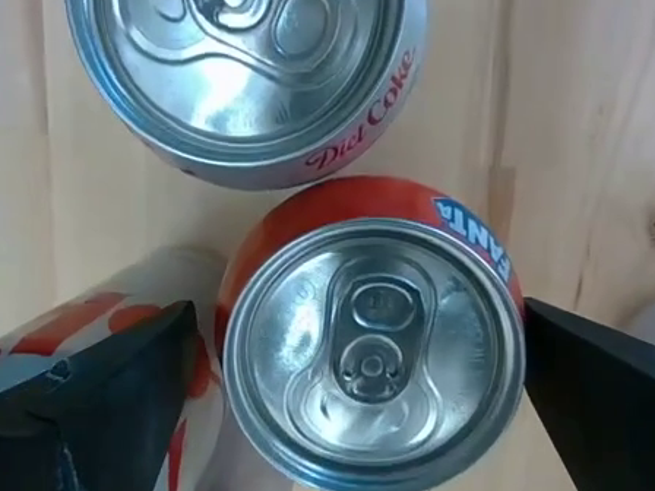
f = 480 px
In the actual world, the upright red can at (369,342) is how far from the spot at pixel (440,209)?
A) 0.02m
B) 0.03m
B)

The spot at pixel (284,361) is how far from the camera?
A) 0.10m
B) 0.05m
A)

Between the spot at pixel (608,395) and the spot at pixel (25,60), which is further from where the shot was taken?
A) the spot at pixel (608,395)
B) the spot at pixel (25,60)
B)

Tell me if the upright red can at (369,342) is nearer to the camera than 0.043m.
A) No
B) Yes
A)

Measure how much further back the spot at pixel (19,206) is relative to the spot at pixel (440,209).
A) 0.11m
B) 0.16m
A)

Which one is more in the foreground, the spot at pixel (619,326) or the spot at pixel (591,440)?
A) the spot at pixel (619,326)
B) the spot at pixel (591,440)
B)

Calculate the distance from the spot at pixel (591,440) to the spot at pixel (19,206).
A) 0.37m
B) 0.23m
B)

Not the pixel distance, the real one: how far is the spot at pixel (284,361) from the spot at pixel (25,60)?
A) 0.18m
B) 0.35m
A)

